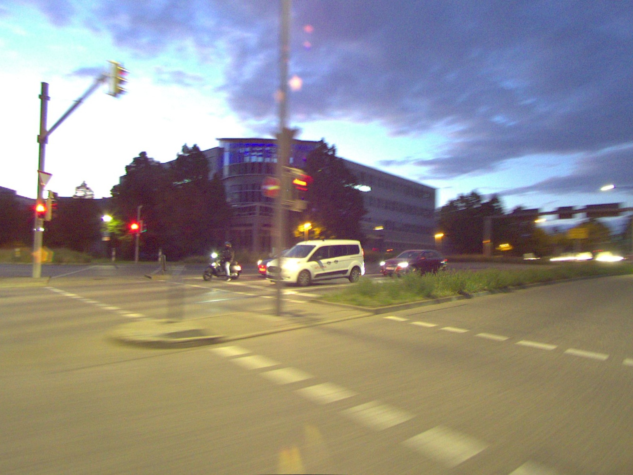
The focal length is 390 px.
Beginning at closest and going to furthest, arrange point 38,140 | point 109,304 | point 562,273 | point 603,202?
point 109,304
point 38,140
point 562,273
point 603,202

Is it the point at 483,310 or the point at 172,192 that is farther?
the point at 172,192

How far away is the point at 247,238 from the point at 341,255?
37583 millimetres

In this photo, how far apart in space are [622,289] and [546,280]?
2.74 metres

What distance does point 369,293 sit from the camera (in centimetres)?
1075

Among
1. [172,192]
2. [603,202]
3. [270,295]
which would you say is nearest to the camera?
[270,295]

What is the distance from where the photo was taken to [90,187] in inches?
2191

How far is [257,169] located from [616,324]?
156 feet

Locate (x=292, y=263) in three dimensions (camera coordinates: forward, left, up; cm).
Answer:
(1522, 95, -98)

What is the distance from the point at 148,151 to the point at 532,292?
40.8 metres

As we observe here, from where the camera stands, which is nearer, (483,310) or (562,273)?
(483,310)

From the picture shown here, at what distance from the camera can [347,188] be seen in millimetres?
43414

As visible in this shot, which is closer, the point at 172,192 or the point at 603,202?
the point at 172,192

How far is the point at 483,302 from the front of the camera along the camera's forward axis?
37.6 ft

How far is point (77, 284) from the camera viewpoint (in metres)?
14.1

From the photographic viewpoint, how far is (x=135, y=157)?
42386mm

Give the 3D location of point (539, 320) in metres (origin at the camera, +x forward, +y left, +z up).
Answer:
(8.72, -4.89, -1.75)

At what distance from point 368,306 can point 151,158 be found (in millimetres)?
40282

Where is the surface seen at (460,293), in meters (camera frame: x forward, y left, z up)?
(12.42, -4.52, -1.70)

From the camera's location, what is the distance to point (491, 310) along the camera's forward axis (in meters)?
10.0

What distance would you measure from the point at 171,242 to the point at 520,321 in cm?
4697

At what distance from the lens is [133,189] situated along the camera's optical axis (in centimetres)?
4000

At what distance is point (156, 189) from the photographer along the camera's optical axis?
144ft
